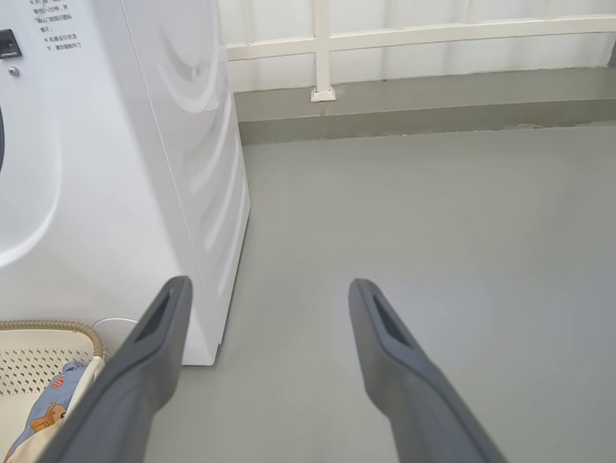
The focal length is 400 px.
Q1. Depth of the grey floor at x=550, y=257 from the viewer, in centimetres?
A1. 71.0 centimetres

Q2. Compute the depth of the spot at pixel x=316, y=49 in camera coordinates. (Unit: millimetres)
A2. 1080 millimetres

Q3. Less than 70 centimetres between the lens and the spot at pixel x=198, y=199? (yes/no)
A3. Yes

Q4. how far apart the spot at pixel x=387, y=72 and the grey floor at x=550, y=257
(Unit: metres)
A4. 0.758 metres

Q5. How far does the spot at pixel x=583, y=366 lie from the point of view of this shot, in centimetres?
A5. 54.6 centimetres

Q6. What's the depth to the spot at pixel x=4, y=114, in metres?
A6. 0.333 metres

